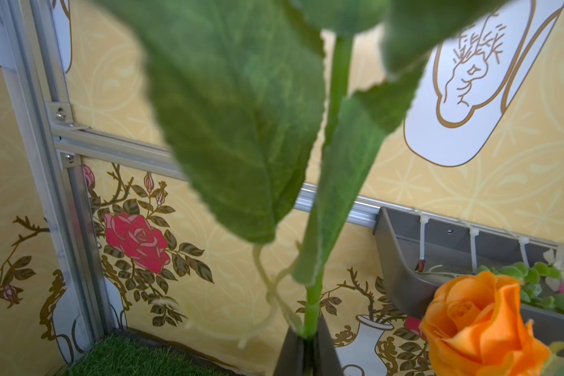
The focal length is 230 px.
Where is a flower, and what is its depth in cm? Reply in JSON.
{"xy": [486, 352], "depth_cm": 12.6}
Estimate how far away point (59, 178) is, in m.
0.355
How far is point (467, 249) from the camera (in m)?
0.288
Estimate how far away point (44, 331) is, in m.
0.403
